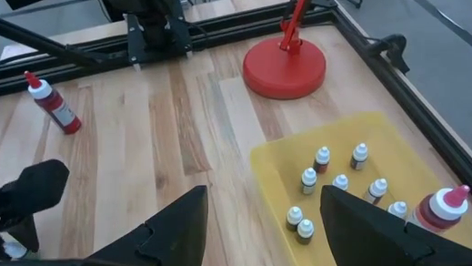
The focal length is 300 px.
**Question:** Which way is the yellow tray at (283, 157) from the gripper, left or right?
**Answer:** right

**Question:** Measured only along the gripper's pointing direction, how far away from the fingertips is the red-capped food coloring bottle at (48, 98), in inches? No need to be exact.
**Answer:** 13

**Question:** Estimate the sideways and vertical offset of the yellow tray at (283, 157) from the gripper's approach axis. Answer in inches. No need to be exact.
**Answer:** right by 2, then down by 4

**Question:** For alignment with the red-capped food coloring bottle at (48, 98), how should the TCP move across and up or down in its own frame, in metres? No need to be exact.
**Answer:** left by 0.29, then down by 0.03

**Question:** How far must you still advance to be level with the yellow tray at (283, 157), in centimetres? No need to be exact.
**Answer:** 31

